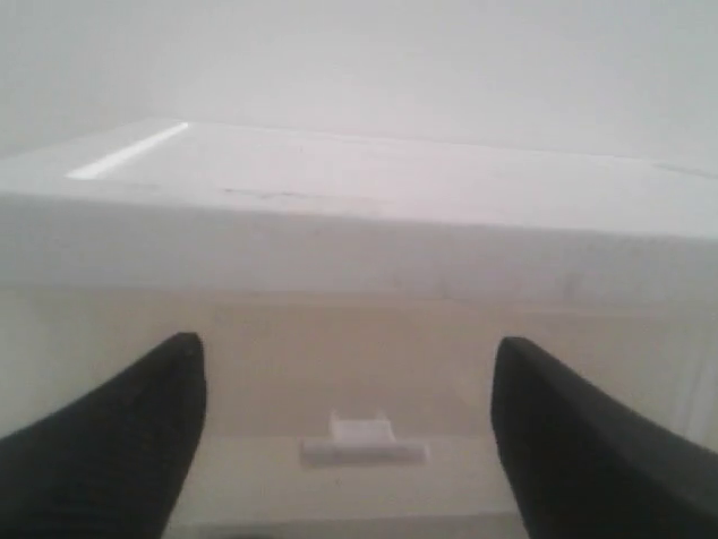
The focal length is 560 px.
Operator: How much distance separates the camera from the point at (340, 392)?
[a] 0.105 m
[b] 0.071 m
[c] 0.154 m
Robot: c
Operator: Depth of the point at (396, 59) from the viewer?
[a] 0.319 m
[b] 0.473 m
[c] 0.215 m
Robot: a
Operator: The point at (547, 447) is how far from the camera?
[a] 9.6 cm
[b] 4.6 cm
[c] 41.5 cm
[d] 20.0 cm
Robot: a
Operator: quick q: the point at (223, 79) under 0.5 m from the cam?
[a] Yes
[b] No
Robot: a
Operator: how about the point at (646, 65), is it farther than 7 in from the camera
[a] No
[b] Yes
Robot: b
